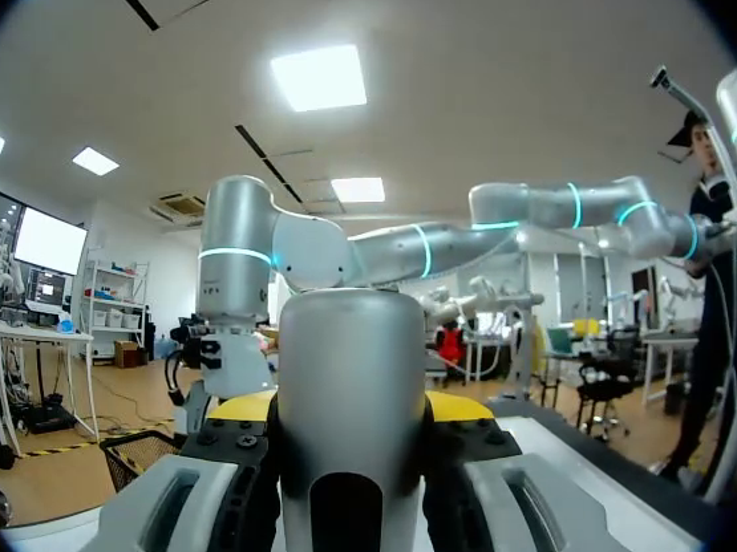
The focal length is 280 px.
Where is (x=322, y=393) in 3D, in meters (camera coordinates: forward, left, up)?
(0.077, 0.013, -0.035)

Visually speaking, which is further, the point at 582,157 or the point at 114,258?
the point at 114,258

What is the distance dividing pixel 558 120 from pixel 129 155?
4310mm

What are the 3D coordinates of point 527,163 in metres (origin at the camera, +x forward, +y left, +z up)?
(2.549, -1.759, 1.219)

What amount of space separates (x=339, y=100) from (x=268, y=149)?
1.021 metres

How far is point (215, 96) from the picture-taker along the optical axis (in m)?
1.628

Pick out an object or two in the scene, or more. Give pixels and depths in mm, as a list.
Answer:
- probe (351, 382): 77 mm

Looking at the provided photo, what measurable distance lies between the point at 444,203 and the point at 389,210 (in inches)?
31.87

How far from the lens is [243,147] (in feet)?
7.826

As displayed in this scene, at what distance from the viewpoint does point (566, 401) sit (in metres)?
2.368

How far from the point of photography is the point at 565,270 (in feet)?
15.067

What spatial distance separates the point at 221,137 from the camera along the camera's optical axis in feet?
7.087

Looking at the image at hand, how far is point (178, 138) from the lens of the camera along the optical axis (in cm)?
202.3

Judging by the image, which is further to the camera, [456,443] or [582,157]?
[582,157]

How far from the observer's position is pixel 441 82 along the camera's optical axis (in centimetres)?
166.1

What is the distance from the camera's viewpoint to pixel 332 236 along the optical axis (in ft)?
1.391

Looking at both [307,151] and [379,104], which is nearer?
[379,104]

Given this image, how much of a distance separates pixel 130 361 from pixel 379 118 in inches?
180.62
